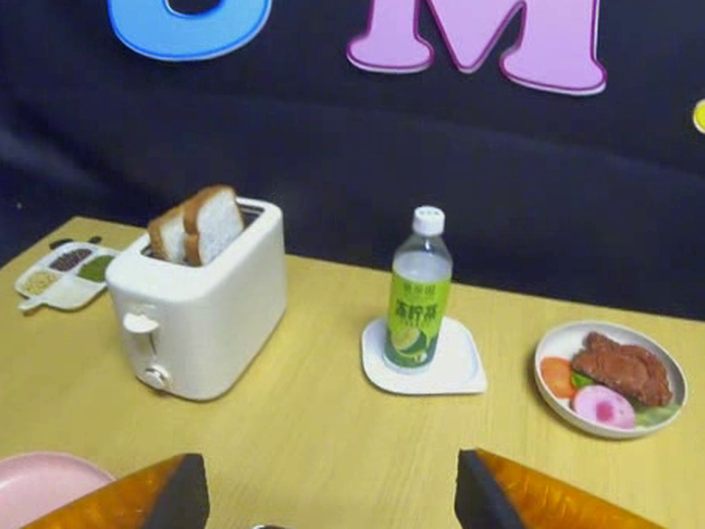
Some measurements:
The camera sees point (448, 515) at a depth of 0.40 metres.
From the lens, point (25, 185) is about 0.86 metres away.
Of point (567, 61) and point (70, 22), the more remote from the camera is point (70, 22).
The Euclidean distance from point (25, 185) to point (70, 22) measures 0.40 metres.
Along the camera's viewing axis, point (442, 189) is 0.71 metres out.
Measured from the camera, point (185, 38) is 0.65 metres away.
